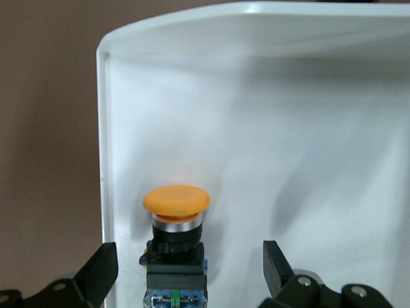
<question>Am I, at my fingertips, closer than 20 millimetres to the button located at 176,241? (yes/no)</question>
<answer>yes</answer>
